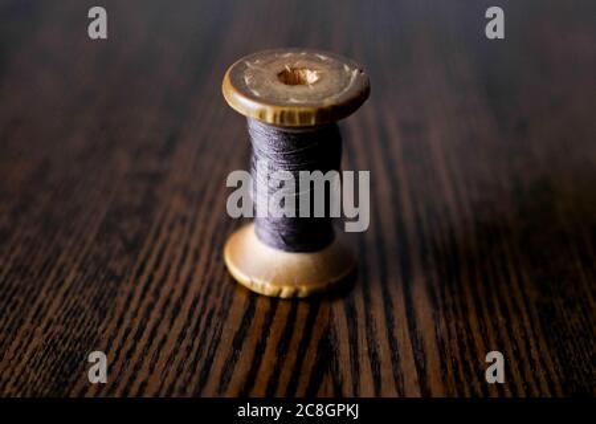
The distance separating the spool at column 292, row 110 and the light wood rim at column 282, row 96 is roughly 0.5 cm.
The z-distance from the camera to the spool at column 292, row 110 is 21.5 cm.
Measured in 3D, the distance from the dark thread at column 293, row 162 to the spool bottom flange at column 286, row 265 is 2.2 cm.
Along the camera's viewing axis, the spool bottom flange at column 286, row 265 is 23.8 cm out.
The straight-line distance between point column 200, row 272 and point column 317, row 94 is 4.6 cm.
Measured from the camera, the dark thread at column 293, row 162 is 22.8 cm away.
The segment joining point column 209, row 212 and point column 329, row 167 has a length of 4.1 cm.
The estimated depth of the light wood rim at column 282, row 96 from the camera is 21.9 cm.
